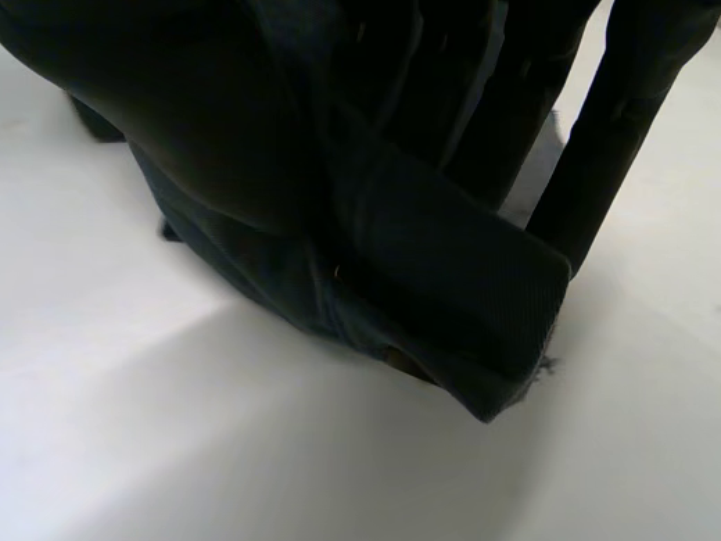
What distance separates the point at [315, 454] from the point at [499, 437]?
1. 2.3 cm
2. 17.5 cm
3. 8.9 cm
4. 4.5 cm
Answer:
4
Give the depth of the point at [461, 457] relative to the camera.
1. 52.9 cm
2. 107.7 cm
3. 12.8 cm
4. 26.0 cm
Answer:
3
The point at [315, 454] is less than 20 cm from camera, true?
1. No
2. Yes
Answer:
2
